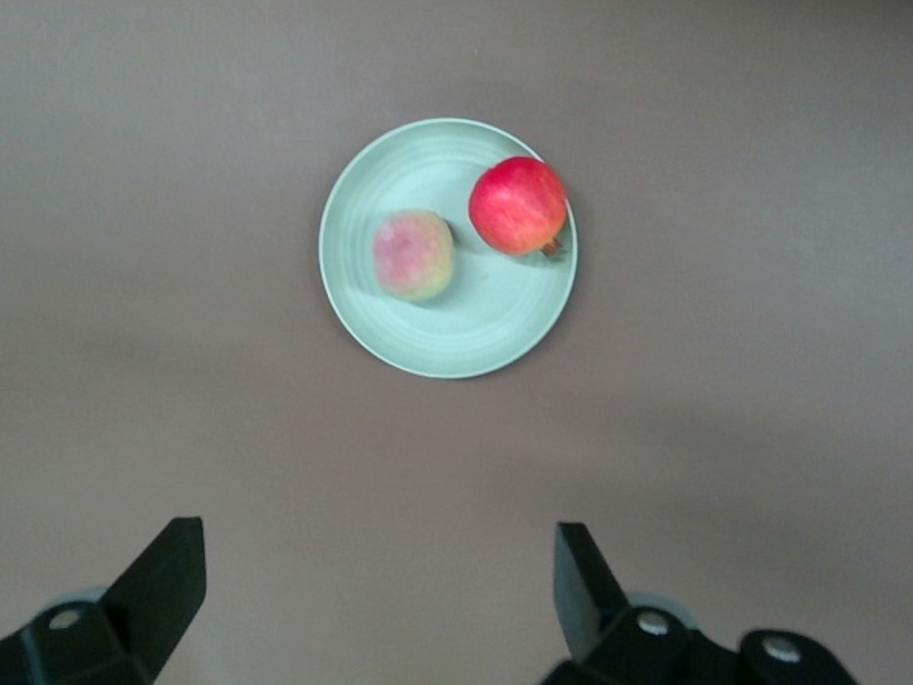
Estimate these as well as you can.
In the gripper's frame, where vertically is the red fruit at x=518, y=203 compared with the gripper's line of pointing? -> up 11 cm
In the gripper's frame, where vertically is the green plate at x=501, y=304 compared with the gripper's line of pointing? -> up 3 cm
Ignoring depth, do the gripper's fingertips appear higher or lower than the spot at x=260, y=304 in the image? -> lower
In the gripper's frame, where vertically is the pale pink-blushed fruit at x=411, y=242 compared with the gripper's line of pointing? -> up 8 cm
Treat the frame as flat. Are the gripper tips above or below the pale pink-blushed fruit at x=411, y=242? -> below
